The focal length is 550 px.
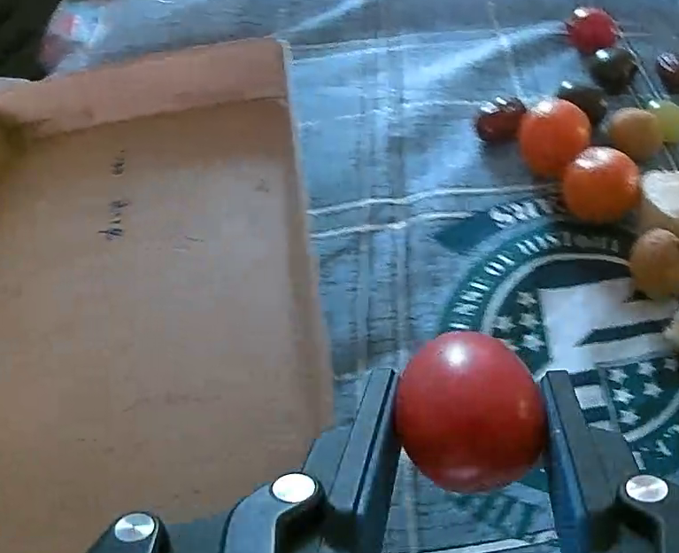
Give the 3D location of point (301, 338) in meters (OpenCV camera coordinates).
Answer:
(-0.015, 0.023, 0.207)

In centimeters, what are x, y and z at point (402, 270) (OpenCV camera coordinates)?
(2.6, -0.2, 22.2)

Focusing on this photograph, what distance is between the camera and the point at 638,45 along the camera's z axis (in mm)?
300

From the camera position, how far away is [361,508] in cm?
8.1

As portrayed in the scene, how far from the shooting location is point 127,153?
29.0 cm

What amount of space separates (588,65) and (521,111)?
0.284 feet

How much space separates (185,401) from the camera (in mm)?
194

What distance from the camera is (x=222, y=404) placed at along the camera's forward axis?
0.630 feet

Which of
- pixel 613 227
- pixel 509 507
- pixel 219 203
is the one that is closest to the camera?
pixel 509 507

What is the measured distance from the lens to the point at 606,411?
16.9 centimetres

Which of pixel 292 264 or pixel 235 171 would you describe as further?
pixel 235 171

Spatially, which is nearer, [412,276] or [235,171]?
[412,276]

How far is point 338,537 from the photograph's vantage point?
0.077 metres

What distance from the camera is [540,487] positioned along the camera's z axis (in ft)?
0.522

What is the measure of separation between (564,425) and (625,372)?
10.3cm

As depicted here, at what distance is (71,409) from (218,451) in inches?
2.60

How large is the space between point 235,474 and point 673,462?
147 mm

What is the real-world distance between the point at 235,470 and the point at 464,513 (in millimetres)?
76

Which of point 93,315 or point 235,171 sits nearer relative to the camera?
point 93,315

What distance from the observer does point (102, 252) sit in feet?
0.803

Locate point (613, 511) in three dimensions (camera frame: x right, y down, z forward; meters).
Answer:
(0.040, 0.037, 0.071)

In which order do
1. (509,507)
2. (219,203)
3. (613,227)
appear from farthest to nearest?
(219,203) > (613,227) > (509,507)

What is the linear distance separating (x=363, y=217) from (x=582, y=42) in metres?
0.188
